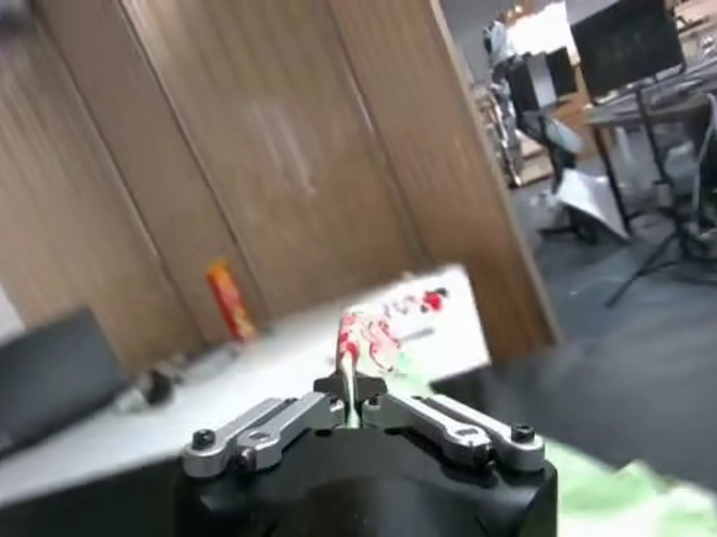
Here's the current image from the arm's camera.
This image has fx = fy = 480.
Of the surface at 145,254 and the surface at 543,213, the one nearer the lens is the surface at 145,254.
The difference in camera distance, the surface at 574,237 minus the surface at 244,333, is 2.15m.
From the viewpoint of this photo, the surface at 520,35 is 6.20m away.
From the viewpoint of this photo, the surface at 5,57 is 1.46m away.
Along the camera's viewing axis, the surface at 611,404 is 0.45m out.
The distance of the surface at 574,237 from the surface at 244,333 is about 2.81m.
